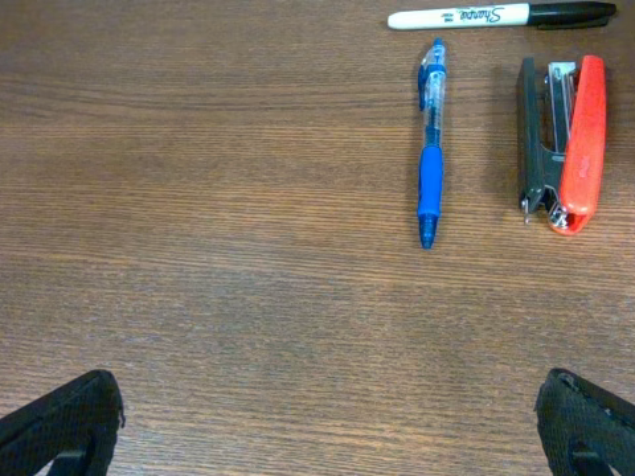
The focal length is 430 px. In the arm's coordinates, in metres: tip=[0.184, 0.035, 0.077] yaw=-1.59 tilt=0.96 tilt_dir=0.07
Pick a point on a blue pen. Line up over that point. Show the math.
Blue pen: pixel (431, 72)
Spot straight below the gripper: (359, 427)
Error right in the image ≈ 0.046 m
Error up in the image ≈ 0.190 m
Image right, in the arm's axes = (cos(yaw), sin(yaw)) = (cos(-1.59), sin(-1.59)) = (-0.019, -1.000)
Image up, in the arm's axes = (-sin(yaw), cos(yaw)) = (1.000, -0.019)
Move = error right × image right + error up × image up = 0.046 × (-0.019, -1.000) + 0.190 × (1.000, -0.019) = (0.189, -0.050) m
Target = tip + move = (0.184, 0.035) + (0.189, -0.050) = (0.373, -0.015) m
Length of the move = √(0.189² + (-0.050)²) = 0.196 m
Lined up already (within 0.02 m)? 0.196 ≥ 0.02, so no
